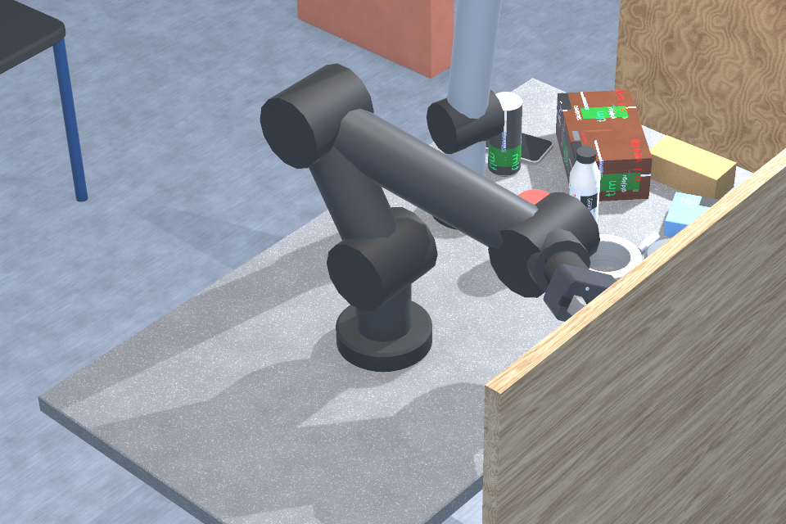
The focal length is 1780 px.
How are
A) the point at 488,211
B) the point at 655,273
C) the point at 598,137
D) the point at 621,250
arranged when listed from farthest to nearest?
the point at 598,137 > the point at 621,250 > the point at 488,211 > the point at 655,273

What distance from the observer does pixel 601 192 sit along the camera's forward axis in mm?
2813

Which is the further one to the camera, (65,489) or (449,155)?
(65,489)

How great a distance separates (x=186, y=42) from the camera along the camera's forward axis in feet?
15.486

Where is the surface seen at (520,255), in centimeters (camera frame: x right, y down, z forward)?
(17.1, -0.9, 238.4)

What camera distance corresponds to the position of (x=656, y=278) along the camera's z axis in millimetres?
1890

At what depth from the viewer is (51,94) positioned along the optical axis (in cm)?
452.2

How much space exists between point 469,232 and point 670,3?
0.977 metres

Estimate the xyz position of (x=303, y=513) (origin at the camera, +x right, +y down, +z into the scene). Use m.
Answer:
(-0.115, 0.324, 2.286)

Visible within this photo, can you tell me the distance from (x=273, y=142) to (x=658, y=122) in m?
1.156

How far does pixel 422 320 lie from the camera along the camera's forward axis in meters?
2.539

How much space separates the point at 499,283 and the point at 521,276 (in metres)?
0.257

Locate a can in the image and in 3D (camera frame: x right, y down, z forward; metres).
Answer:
[508,139], at (0.184, -0.195, 2.834)

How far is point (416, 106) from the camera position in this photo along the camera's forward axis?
175.22 inches

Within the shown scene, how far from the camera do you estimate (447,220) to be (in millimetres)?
2406

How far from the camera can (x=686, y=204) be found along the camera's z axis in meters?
2.764

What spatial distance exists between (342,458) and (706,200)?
775 millimetres

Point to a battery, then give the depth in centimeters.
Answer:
[648, 241], 271.5 centimeters
